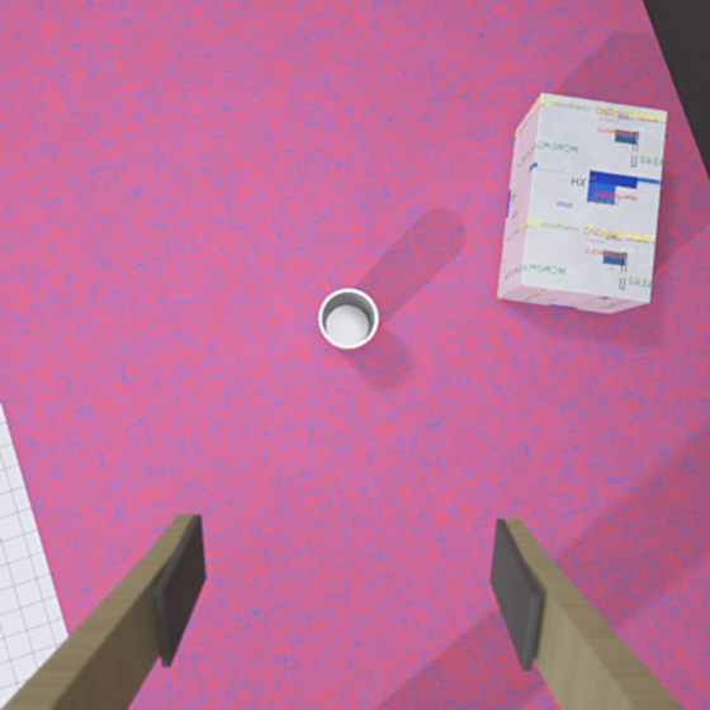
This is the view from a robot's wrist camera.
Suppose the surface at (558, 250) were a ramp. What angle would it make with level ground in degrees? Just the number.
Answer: 0
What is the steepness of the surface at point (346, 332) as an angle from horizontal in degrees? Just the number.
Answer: 0
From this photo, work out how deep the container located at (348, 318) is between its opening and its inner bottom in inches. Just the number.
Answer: 2
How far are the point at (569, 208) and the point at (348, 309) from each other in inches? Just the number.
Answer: 8
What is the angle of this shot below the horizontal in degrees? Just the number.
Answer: 86
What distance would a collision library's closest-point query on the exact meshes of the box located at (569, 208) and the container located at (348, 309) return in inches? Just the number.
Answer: 5
